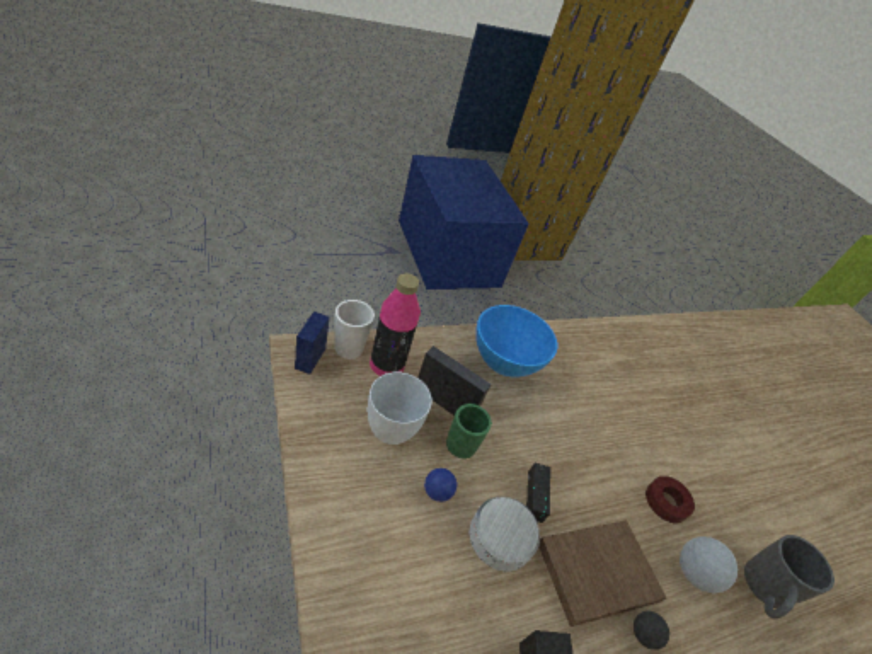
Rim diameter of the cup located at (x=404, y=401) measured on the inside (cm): 8.2 centimetres
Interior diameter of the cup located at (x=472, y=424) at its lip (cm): 4.3 centimetres
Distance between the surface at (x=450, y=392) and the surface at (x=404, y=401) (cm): 6.9 centimetres
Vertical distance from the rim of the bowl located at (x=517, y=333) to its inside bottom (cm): 6.9 centimetres
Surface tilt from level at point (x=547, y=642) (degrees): 0 degrees
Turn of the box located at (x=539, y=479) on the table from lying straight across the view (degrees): 79 degrees
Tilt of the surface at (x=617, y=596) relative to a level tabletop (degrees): 0 degrees
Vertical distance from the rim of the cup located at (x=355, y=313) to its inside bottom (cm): 7.2 centimetres
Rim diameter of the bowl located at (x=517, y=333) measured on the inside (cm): 13.0 centimetres
